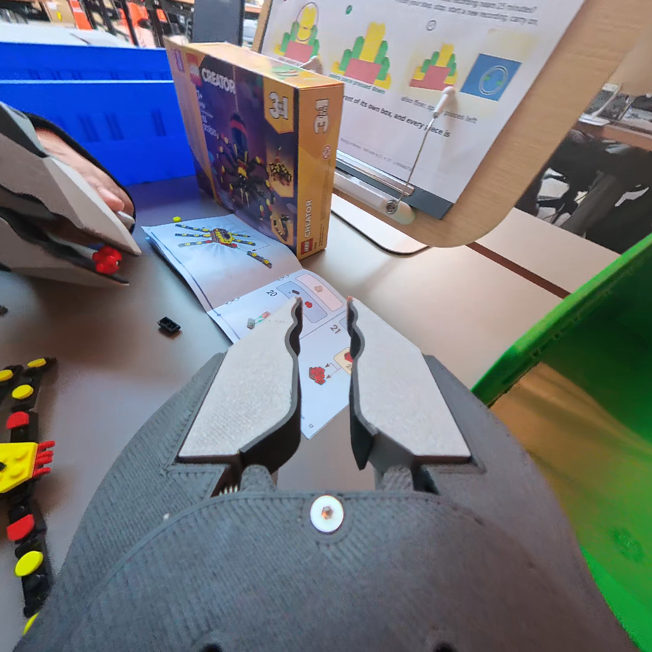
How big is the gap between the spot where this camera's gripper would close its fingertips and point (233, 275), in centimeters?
13.0

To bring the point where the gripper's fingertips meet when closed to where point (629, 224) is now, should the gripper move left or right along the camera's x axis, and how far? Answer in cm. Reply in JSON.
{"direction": "right", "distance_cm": 155.0}

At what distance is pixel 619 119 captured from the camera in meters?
1.063

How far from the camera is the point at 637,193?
1.407m

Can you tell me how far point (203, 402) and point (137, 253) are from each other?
12.4 centimetres

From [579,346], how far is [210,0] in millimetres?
1821

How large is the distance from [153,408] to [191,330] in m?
0.065

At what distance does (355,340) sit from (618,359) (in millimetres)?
275

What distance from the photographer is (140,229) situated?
0.293 metres

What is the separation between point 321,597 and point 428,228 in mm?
250

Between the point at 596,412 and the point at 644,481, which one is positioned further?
the point at 596,412

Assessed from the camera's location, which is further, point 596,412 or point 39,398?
point 596,412

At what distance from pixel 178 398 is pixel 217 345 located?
0.138 metres

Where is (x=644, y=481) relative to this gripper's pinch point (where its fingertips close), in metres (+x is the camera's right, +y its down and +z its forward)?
(0.201, 0.112, 0.020)

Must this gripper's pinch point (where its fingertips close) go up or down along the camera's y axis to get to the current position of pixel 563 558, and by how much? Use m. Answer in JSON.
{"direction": "down", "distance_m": 0.055}

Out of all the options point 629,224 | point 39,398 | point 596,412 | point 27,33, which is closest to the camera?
point 39,398

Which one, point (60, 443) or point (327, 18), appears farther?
point (327, 18)

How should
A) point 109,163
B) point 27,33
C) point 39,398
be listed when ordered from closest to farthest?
1. point 39,398
2. point 109,163
3. point 27,33

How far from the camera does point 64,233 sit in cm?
19.4

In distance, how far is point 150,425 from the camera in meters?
0.070

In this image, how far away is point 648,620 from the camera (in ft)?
0.311

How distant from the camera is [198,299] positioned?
0.749ft

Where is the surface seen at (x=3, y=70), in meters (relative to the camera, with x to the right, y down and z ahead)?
(-0.408, -0.323, 0.346)

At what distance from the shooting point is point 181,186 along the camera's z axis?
0.361 meters

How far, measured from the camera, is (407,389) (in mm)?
81

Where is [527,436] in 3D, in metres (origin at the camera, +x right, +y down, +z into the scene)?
(0.137, 0.075, 0.186)

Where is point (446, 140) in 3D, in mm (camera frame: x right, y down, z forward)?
(96, -148, 218)
